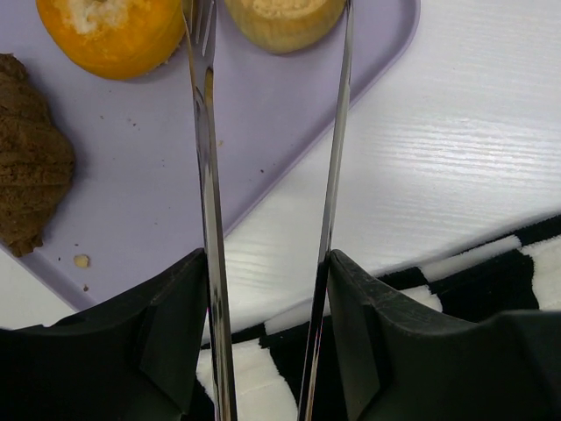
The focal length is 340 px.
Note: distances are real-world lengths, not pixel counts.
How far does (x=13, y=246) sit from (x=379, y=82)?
0.866 ft

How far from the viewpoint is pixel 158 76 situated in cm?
21.8

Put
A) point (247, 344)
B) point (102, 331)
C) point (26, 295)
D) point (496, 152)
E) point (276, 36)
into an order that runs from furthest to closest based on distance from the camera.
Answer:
1. point (26, 295)
2. point (247, 344)
3. point (496, 152)
4. point (276, 36)
5. point (102, 331)

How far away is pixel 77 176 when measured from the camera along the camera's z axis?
0.238 m

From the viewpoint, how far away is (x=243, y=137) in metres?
0.222

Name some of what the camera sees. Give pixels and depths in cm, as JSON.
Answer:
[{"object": "dark brown pastry", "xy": [31, 158], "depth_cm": 19.6}, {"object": "tan roll", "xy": [280, 21], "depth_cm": 17.4}, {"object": "orange roll", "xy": [110, 36], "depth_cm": 17.9}, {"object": "lavender tray", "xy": [263, 115], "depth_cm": 21.8}]

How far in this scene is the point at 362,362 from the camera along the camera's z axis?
8.7cm

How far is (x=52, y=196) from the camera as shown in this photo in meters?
0.215

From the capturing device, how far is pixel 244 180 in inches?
8.99

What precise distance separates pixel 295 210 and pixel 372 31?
0.119 m

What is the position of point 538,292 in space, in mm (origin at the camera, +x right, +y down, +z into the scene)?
(166, 50, 220)

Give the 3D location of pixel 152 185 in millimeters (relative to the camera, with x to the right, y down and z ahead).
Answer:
(-90, -21, 235)

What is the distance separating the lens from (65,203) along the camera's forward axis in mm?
243

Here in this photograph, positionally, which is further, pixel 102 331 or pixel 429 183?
pixel 429 183

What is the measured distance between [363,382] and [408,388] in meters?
0.029

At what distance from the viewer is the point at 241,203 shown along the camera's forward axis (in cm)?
23.2

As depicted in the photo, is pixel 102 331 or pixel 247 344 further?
pixel 247 344

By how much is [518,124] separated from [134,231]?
25.9cm
